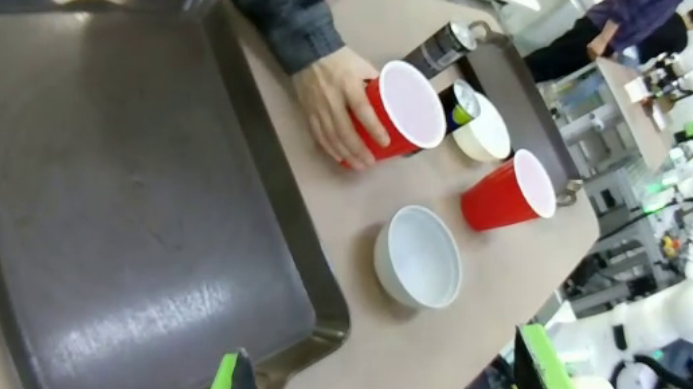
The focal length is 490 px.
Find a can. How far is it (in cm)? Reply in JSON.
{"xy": [450, 43], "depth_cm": 64.5}
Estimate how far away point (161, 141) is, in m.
0.399
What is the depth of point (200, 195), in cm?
40.9
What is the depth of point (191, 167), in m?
0.411
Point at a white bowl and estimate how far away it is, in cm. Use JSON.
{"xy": [418, 260], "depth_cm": 57.9}
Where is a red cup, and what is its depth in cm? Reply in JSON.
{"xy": [403, 97], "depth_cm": 53.4}
